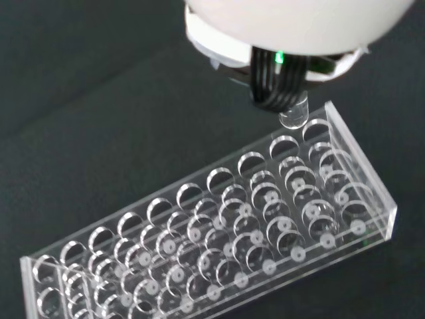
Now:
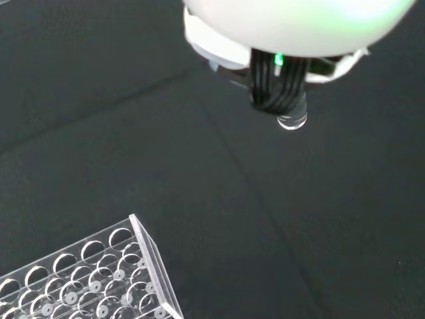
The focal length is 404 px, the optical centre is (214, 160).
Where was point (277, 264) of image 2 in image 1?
out of view
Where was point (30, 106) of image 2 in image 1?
[170, 10]
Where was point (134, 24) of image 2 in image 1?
out of view
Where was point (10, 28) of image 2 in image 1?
out of view
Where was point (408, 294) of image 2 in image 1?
out of view
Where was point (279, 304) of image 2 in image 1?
out of view
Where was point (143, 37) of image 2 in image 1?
out of view
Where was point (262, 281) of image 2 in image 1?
out of view
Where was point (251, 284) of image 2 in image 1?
out of view
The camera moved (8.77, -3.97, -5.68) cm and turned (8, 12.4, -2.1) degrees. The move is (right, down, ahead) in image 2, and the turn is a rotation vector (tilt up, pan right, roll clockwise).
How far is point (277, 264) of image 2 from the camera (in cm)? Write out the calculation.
Same point in image 1: out of view, so can't triangulate
Estimated depth ~ 37.8 cm
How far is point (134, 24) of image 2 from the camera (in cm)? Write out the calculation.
Same point in image 1: out of view, so can't triangulate
Estimated depth ~ 57.3 cm
